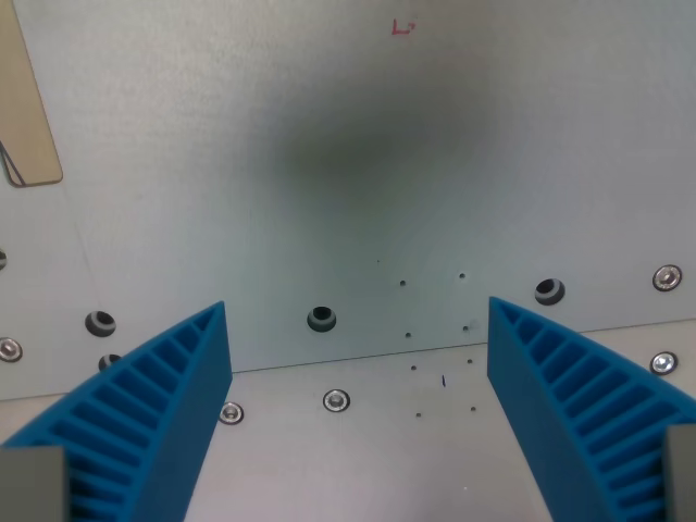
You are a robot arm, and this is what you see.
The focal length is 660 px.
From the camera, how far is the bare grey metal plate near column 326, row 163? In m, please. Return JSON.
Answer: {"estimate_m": 0.370}
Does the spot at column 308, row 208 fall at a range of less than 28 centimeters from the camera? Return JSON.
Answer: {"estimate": false}
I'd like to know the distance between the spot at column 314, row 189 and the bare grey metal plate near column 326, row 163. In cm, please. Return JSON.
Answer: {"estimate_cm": 1.7}
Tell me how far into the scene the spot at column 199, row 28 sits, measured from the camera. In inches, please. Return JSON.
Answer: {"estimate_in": 13.3}
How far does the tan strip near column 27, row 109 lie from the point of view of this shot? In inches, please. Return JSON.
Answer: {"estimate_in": 13.9}
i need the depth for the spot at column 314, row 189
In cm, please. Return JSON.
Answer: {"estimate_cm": 37.7}
